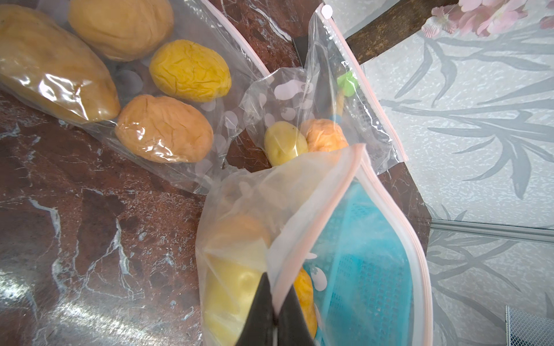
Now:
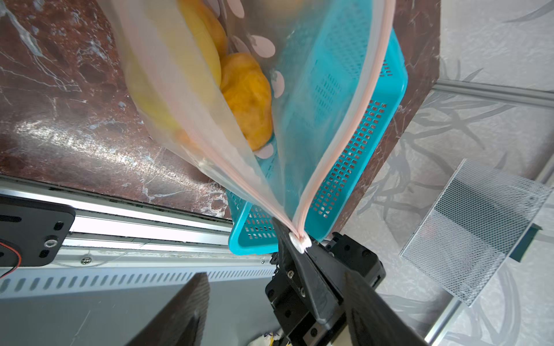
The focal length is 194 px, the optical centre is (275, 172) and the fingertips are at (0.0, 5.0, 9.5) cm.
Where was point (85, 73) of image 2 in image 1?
[154, 280]
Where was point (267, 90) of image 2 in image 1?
[310, 286]
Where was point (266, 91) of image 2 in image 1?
[309, 288]
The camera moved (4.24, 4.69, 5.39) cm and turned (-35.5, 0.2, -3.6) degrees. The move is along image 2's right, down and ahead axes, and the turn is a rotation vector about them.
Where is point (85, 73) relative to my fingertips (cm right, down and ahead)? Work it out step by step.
In image 1: (154, 280)
Lens distortion: small
With the camera's turn undone = (154, 280) rotated by (35.5, -0.2, 3.6) degrees = (164, 144)
Shift in x = 164 − 85 = 79 px
Pixels from centre = 164 − 275 = -111 px
Depth = (focal length × move right − pixels from centre × move ahead) ÷ shift = (194 × 4.24 − (-111) × 5.39) ÷ 79 = (822.56 − (-598.29)) ÷ 79 = 1420.85 ÷ 79 = 18.0 cm
Right of the camera ≈ -17.7 cm
Down from the camera ≈ -8.6 cm
Offset = (right, down, depth) − fingertips = (-17.7, -8.6, 18.0) − (0.0, 5.0, 9.5) = (-17.7, -13.6, 8.5) cm
Would the fingertips close on that exact spot? no
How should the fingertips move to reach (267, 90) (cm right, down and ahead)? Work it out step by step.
In image 1: (310, 286)
Lens distortion: small, but non-square pixels can throw off triangulation
Estimated depth ≈ 19.2 cm
Right of the camera ≈ -0.8 cm
Down from the camera ≈ -7.5 cm
Offset = (right, down, depth) − fingertips = (-0.8, -7.5, 19.2) − (0.0, 5.0, 9.5) = (-0.8, -12.5, 9.7) cm
Would the fingertips close on that exact spot? no
